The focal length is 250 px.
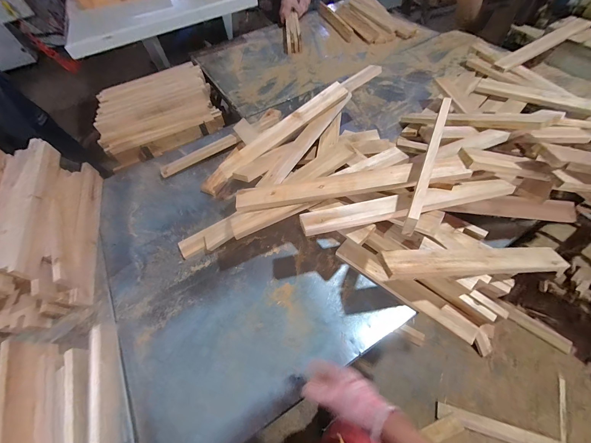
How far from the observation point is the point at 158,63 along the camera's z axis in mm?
1802

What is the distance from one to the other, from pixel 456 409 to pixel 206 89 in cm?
195.6

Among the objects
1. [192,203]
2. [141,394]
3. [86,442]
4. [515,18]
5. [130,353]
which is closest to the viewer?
[86,442]

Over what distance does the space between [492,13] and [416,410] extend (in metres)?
2.348

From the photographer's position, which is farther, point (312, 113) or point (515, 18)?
point (515, 18)

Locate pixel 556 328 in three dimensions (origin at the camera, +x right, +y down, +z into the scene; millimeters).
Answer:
(1391, 572, 1325)

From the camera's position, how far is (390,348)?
48.27 inches

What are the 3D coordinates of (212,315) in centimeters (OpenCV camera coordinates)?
(-22.5, 25.4, 67.3)

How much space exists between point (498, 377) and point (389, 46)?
183.2 centimetres

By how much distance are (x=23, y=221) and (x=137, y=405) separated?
1.946 feet

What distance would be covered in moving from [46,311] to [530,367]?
6.567 feet

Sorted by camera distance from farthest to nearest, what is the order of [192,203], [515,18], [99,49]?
[515,18] → [99,49] → [192,203]

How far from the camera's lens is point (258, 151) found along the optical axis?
0.809m

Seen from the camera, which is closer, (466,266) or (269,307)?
(466,266)

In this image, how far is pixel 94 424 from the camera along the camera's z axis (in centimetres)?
51.2

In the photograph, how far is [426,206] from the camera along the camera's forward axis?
0.584m

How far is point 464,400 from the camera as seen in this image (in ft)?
3.752

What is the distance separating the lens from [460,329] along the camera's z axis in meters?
0.602

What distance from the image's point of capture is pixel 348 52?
1.480 m

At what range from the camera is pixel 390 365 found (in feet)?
3.955

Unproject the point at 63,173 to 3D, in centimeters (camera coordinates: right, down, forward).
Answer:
(-86.9, -17.9, 93.2)

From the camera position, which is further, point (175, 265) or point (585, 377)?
point (585, 377)

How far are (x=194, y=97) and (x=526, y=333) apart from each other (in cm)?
207.3
